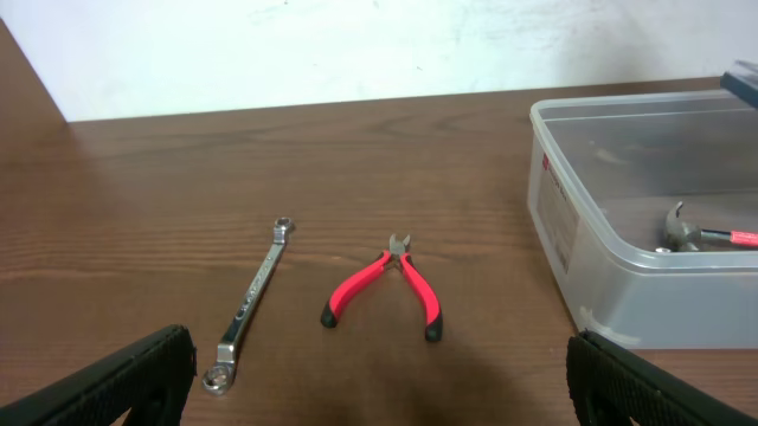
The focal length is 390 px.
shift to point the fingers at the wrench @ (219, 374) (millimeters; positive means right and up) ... (-109, -139)
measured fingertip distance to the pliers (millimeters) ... 230
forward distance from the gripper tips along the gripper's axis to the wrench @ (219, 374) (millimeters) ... 113
